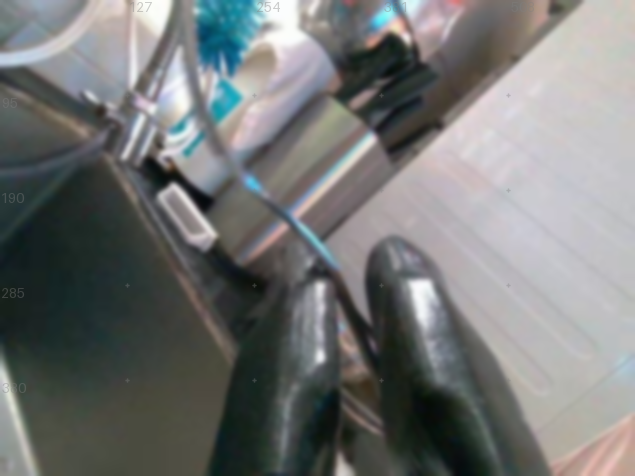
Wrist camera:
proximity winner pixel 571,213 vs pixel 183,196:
Pixel 183,196
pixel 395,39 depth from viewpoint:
44.8 centimeters
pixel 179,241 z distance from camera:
39.5 centimeters
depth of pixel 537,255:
51.8 centimeters
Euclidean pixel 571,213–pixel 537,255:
7.5 centimeters
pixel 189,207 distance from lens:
42.5 centimeters
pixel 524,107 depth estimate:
60.9 centimeters
